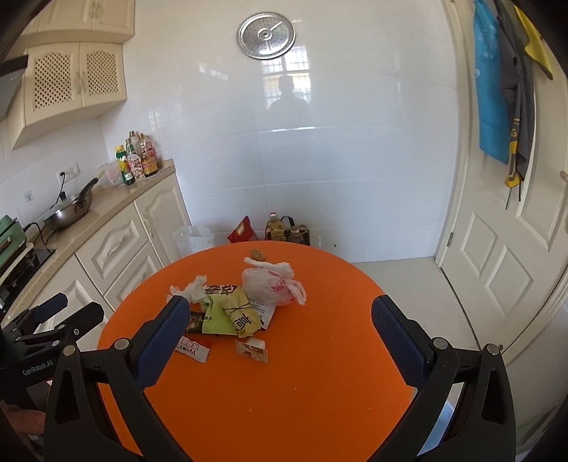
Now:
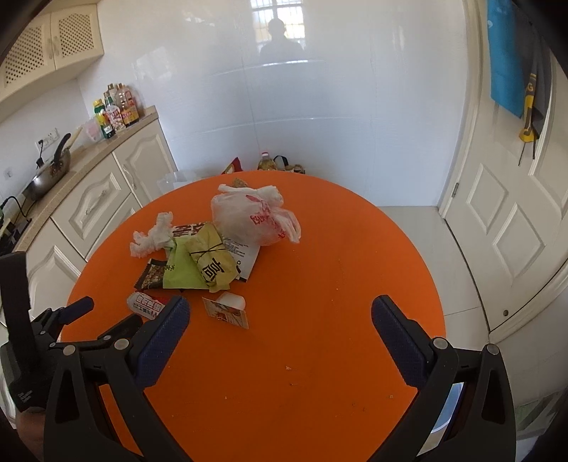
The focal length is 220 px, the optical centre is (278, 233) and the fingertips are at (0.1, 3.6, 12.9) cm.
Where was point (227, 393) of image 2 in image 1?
[251, 407]
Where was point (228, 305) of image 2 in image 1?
[254, 346]
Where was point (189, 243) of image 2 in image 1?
[224, 301]
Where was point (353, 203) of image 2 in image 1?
[346, 272]
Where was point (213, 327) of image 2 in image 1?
[241, 362]
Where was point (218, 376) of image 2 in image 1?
[245, 395]
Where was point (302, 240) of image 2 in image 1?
[307, 302]
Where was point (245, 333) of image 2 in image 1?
[265, 366]
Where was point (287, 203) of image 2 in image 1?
[296, 275]
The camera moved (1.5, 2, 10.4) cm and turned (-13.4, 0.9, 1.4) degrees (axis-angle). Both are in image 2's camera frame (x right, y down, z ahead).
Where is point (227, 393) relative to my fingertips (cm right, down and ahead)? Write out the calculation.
In image 1: (251, 407)
Lens distortion: too large to triangulate
Estimated depth: about 16.6 cm
Right of the camera: about -4.9 cm
Down from the camera: about 15.4 cm
Offset = (right, down, depth) - fingertips = (-4.9, 15.4, 16.6) - (0.1, 3.6, 12.9) = (-5.0, 11.8, 3.7) cm
Would closing now pinch that exact spot? no
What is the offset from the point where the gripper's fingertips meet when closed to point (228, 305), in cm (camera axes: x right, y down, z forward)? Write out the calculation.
In image 1: (254, 346)
Lens distortion: large, but it mostly cancels out here
With the camera's turn undone = (254, 346) rotated by (13.4, -0.9, -1.4) degrees = (255, 288)
Parallax in x = 255 - 228 = 27 px
Pixels from centre = 255 - 278 = -23 px
Depth = (focal length * move right - pixels from centre * move ahead) / parallax = (220 * 1.5 - (-23) * 10.4) / 27 = (330 - (-239.2)) / 27 = 569.2 / 27 = 21.1 cm
Right of the camera: about -5.0 cm
Down from the camera: about 7.3 cm
Offset = (right, down, depth) - fingertips = (-5.0, 7.3, 21.1) - (0.1, 3.6, 12.9) = (-5.1, 3.7, 8.2) cm
Would closing now pinch that exact spot? no
